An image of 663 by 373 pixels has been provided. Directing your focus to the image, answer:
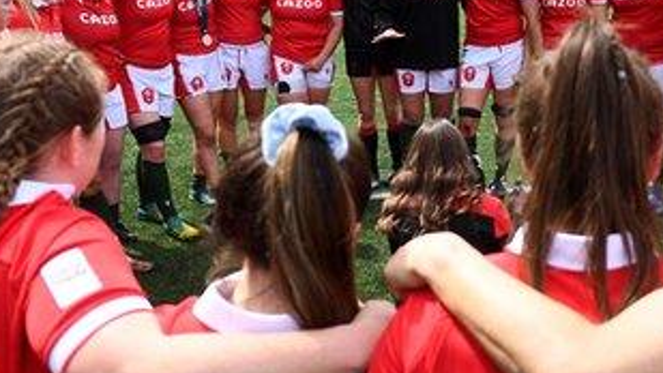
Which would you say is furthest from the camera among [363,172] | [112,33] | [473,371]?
[112,33]

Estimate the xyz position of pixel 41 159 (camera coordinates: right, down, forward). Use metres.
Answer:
(-0.53, -0.05, 1.78)

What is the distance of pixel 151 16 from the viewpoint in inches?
250

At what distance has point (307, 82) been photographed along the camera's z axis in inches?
285

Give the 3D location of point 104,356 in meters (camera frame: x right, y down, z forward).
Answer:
(-0.34, 0.26, 1.48)

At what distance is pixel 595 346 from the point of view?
4.13 ft

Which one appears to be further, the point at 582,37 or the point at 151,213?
the point at 151,213

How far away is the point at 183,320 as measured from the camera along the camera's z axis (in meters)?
1.69

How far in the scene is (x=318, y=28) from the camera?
7077mm

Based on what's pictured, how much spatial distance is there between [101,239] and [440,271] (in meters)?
0.60

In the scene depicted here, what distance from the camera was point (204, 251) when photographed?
6.11m

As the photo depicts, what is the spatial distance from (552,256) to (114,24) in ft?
16.9

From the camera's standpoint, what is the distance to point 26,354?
1.74 meters

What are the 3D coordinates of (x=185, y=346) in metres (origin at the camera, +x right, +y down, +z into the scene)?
(-0.22, 0.25, 1.49)

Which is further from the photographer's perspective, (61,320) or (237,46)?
(237,46)

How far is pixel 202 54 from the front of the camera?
6801 mm

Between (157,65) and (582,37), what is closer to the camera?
(582,37)

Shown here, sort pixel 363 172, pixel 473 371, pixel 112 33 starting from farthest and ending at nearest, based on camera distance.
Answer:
pixel 112 33, pixel 363 172, pixel 473 371

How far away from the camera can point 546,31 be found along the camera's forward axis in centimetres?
690

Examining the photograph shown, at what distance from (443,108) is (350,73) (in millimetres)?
784

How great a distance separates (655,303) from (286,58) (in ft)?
19.9

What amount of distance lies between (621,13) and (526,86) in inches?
204

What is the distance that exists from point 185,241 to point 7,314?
184 inches
